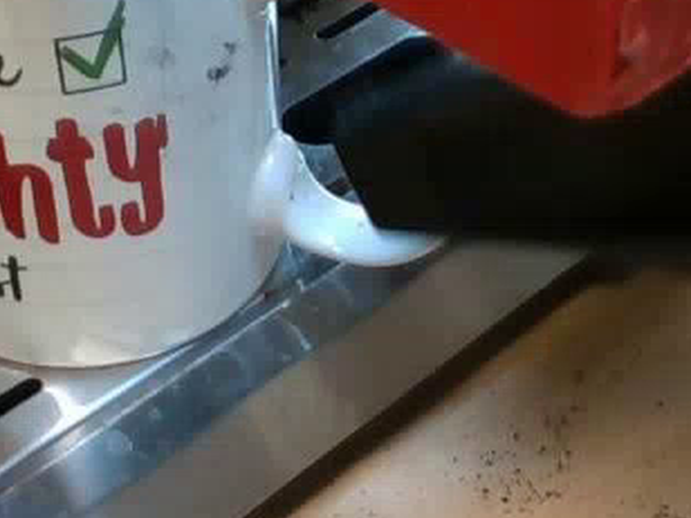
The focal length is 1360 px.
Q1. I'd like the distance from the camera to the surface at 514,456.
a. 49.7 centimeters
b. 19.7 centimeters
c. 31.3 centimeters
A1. c

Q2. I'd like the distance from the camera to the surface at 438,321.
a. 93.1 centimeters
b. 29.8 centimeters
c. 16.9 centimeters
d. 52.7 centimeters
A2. b

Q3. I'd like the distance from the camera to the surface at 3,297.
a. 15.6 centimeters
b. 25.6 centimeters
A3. b

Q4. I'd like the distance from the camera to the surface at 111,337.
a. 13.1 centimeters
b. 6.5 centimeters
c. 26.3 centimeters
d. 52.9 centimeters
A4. c

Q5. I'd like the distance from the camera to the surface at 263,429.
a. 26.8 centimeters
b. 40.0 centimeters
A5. a

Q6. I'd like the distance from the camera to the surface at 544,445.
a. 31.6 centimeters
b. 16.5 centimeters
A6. a

